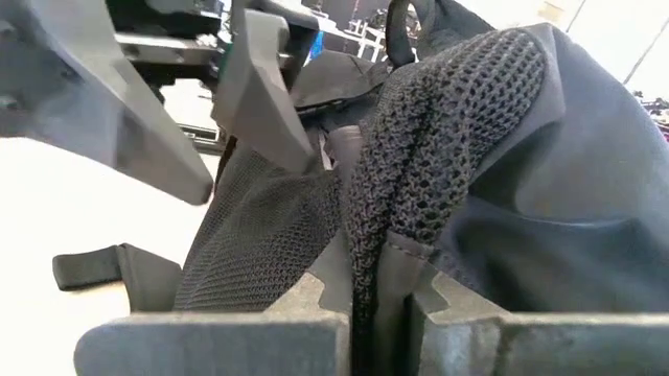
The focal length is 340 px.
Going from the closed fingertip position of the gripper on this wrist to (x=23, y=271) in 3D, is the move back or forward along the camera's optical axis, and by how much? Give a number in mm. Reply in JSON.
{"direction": "forward", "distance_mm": 187}

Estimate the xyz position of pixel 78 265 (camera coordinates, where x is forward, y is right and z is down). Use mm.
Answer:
(316, -241, 73)

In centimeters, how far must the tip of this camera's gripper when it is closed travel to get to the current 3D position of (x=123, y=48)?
11.4

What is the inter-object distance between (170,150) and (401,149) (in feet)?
0.294

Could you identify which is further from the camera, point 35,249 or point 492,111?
point 35,249

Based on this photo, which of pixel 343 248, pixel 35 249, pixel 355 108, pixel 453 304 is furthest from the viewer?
pixel 35 249

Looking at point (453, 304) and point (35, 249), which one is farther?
point (35, 249)

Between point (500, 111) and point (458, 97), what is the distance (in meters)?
0.010

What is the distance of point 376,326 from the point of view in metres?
0.075

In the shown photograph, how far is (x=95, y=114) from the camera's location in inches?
4.53

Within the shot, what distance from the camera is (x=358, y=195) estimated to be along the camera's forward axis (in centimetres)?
7.7

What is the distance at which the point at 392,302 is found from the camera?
0.073 m

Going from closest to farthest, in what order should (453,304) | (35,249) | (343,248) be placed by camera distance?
(453,304) < (343,248) < (35,249)

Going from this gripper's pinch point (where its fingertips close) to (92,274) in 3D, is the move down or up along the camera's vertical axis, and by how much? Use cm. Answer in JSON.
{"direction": "down", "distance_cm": 6.2}

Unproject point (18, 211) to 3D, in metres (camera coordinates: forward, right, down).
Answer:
(0.351, -0.331, 0.024)

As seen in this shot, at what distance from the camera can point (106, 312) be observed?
0.288 metres

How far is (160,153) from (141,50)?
0.140ft

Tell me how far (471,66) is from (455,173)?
2.4 centimetres

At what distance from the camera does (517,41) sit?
2.95 inches

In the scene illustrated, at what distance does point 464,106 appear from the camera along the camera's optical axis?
71 mm

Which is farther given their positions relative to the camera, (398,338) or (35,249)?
(35,249)

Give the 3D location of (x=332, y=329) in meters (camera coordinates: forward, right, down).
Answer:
(0.034, 0.000, 0.014)

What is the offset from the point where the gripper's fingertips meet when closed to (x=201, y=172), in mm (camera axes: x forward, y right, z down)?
(23, -63, -25)

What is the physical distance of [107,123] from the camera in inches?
4.60

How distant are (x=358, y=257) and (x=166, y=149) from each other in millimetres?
85

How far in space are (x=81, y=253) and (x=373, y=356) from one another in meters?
0.361

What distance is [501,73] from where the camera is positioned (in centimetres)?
7.2
